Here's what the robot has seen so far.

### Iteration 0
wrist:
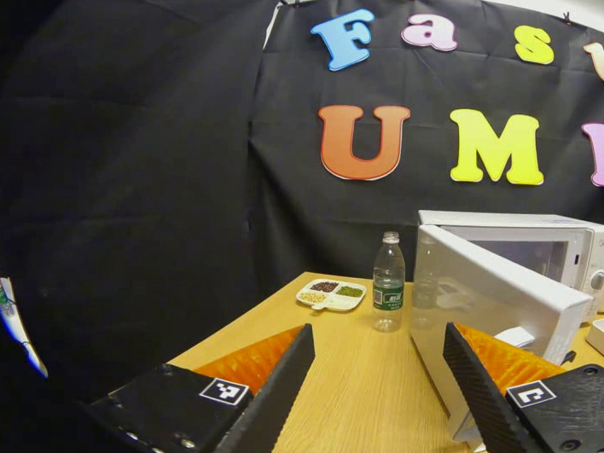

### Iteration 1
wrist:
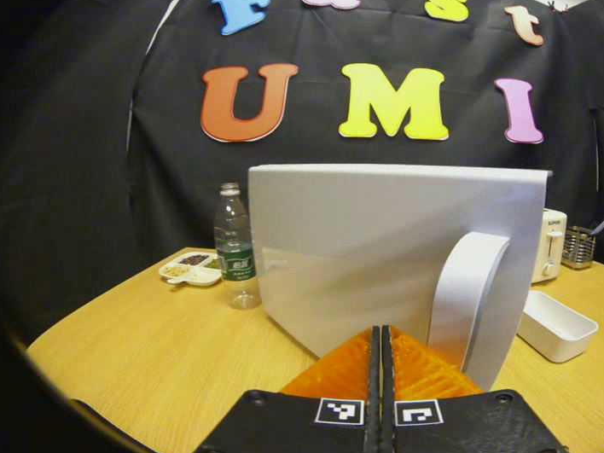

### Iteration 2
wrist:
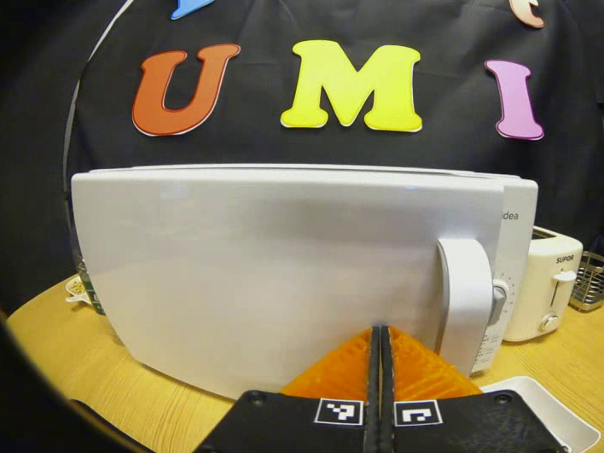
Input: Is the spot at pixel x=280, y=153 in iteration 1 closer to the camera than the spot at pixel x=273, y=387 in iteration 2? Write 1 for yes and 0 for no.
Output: 0
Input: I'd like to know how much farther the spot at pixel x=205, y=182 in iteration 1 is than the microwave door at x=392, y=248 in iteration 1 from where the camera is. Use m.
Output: 0.597 metres
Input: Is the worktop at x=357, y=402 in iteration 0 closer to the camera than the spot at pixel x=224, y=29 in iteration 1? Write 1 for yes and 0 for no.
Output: 1
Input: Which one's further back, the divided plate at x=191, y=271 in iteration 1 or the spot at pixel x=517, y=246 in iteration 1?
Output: the divided plate at x=191, y=271 in iteration 1
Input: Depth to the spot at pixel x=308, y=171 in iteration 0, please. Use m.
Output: 0.849 metres
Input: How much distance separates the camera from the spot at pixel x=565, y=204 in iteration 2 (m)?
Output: 0.478 metres
